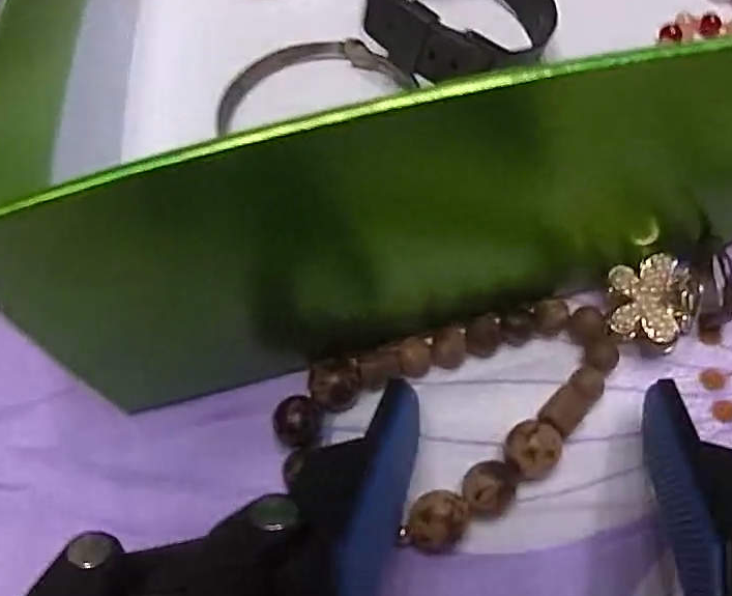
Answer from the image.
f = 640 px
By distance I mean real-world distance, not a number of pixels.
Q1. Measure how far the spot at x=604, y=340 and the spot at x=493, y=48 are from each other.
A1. Roughly 0.08 metres in a straight line.

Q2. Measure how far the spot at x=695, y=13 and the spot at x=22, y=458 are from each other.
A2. Roughly 0.25 metres in a straight line.

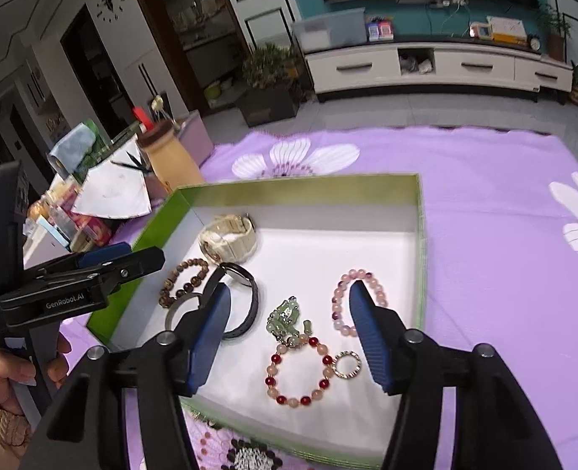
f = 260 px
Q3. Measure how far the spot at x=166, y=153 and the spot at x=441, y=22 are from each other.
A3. Roughly 1.99 metres in a straight line.

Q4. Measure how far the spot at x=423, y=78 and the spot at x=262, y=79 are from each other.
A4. Roughly 1.15 metres in a straight line.

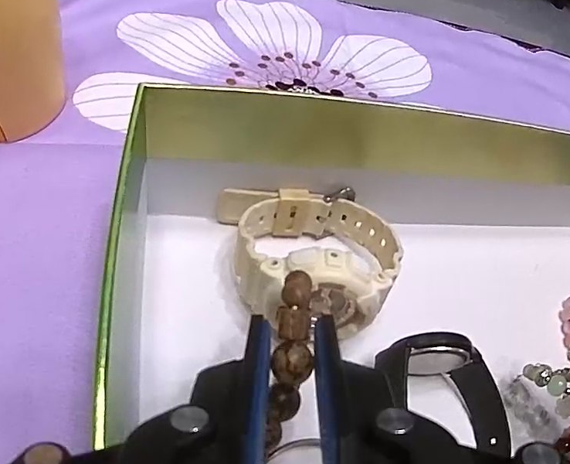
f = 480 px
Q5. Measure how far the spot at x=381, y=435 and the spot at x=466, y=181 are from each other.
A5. Roughly 0.16 metres in a straight line.

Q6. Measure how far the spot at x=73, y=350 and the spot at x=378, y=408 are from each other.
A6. Roughly 0.13 metres in a straight line.

